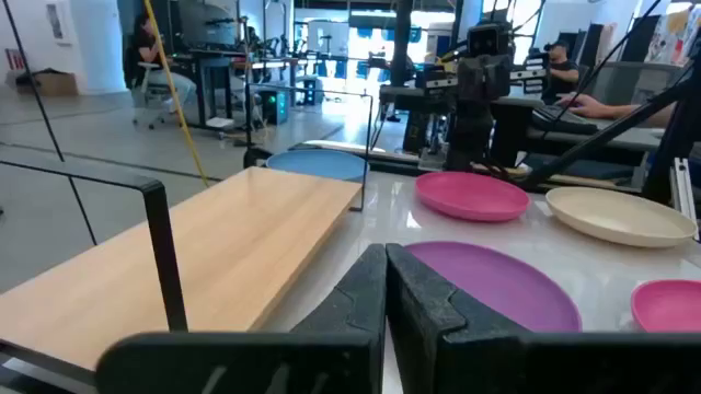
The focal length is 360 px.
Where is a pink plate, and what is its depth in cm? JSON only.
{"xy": [473, 197], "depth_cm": 63.8}
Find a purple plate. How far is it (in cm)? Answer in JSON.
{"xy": [515, 289], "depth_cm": 38.9}
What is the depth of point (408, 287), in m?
0.076
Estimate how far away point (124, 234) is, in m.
0.375
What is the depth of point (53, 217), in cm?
206.0
